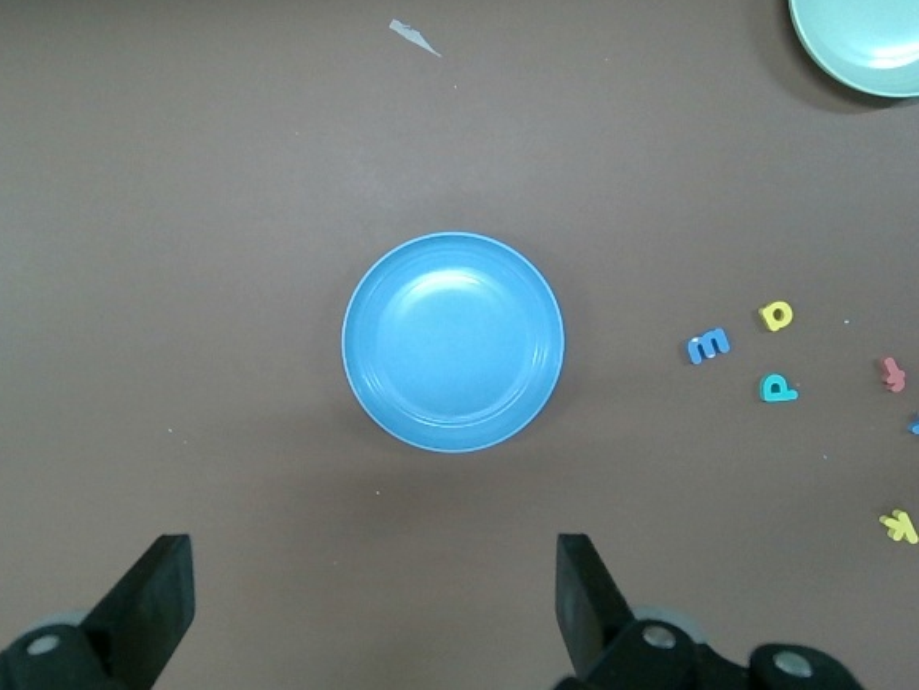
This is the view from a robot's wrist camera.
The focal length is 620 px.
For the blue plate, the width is 0.20m.
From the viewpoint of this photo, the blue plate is 0.57m away.
